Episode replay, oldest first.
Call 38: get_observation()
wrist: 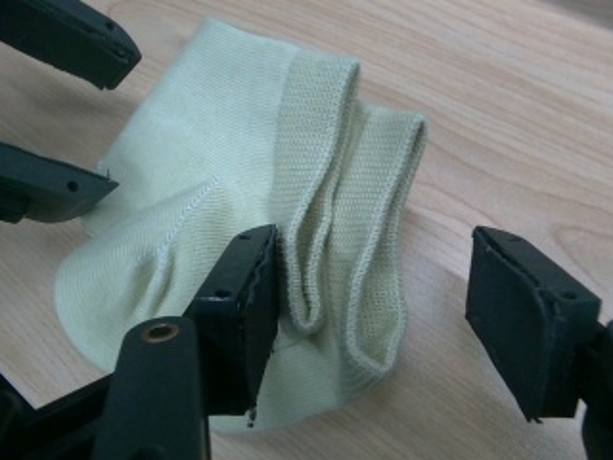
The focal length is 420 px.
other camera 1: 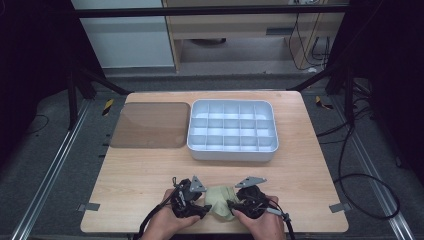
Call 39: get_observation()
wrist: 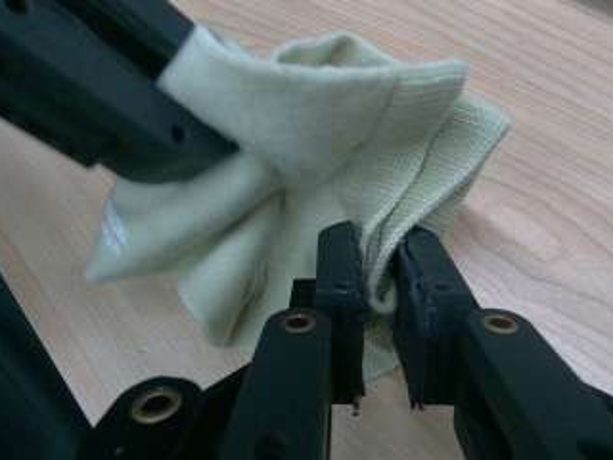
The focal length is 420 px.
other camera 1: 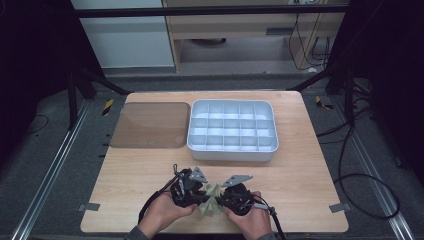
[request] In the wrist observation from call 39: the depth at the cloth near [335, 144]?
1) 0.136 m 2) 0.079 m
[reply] 2
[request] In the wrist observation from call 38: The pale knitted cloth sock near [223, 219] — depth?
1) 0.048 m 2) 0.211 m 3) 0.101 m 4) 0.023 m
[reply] 3
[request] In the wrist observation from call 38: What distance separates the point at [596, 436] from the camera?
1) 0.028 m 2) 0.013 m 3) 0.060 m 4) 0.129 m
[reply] 3
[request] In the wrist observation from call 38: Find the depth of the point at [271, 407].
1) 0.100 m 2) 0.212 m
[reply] 1
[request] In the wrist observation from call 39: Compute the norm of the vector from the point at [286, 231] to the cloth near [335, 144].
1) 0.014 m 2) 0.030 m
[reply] 2
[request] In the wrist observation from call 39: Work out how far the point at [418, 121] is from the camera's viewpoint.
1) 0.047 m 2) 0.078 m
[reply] 2
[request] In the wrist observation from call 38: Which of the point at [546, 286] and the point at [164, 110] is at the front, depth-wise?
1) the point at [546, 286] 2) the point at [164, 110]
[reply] 1
